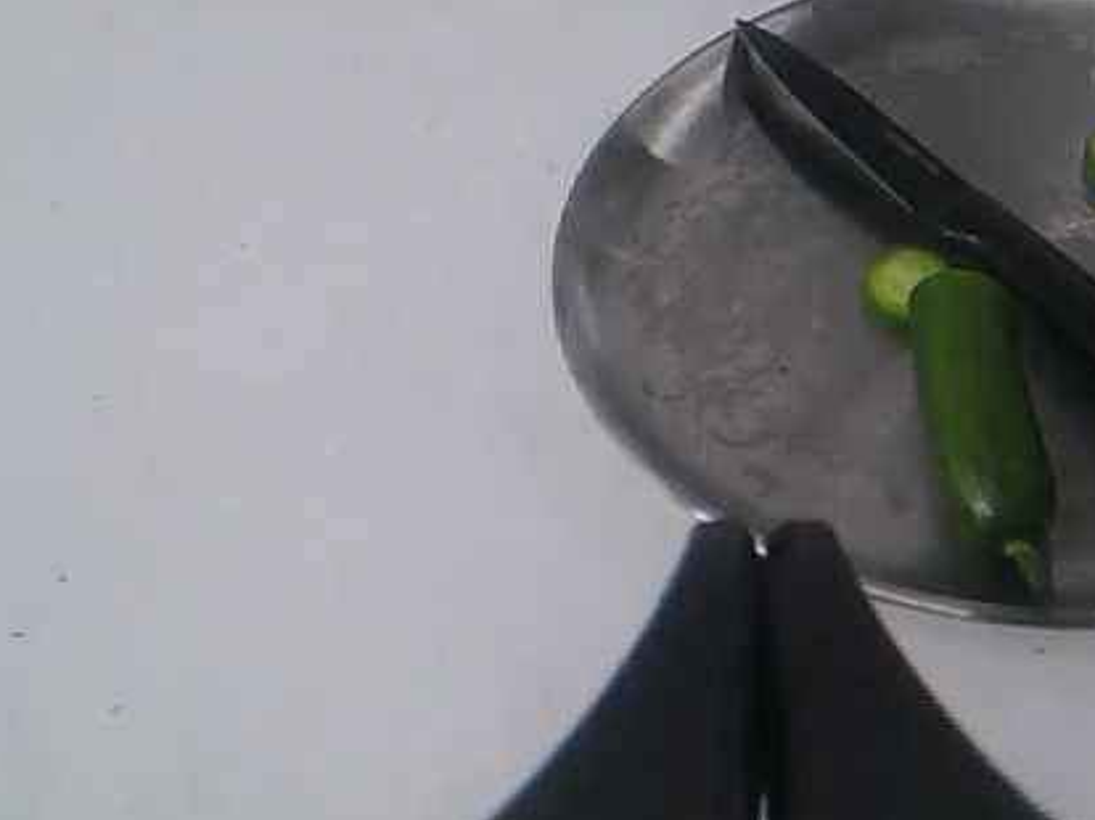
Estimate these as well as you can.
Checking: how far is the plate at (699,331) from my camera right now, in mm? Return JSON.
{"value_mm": 328}

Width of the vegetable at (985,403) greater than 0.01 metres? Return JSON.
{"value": true}

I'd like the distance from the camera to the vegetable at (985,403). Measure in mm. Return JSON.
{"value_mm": 280}

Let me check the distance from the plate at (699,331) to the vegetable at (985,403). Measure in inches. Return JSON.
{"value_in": 3}

